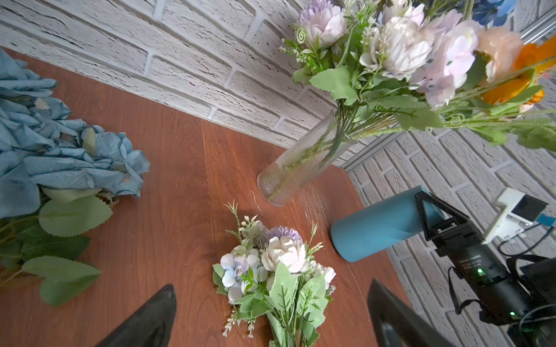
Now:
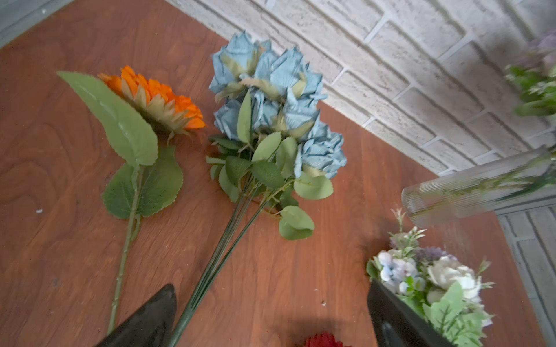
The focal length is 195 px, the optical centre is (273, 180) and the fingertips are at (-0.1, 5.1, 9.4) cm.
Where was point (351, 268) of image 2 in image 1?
[192, 289]
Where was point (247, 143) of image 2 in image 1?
out of view
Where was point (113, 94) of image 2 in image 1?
out of view
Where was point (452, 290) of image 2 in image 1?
[279, 272]
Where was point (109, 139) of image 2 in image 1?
out of view
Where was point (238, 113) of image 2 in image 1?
out of view
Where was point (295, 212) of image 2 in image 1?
[52, 263]
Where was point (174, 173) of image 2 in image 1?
out of view
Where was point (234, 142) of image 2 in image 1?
out of view
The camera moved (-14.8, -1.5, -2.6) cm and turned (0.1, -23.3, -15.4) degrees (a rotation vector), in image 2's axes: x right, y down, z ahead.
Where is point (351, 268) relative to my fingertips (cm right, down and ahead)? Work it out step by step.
In image 1: (192, 289)
Lens distortion: small
With the camera's turn undone = (192, 289) rotated by (-0.1, 23.3, 15.4) degrees = (252, 266)
Shift in x = 252 - 351 = -99 px
Pixels from centre = 252 - 273 = -21 px
Depth = (focal length · move right - pixels from centre · move ahead) / shift = (195 · (-14.8) - (-21) · (-2.6)) / (-99) = (-2886 - 54.6) / (-99) = -2940.6 / (-99) = 29.7 cm
Right of the camera ≈ 11.9 cm
Down from the camera ≈ 12.5 cm
From the fingertips = (right, down, depth) - fingertips = (11.9, 12.5, 29.7) - (-0.1, 5.1, 9.4) = (12.0, 7.4, 20.3) cm
Between the fingers? no
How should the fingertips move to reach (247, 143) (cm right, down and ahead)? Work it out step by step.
In image 1: out of view, so can't triangulate
Depth ≈ 23.4 cm
Right of the camera ≈ -3.1 cm
Down from the camera ≈ -4.2 cm
From the fingertips = (right, down, depth) - fingertips = (-3.1, -4.2, 23.4) - (-0.1, 5.1, 9.4) = (-3.0, -9.3, 14.0) cm
Between the fingers? no
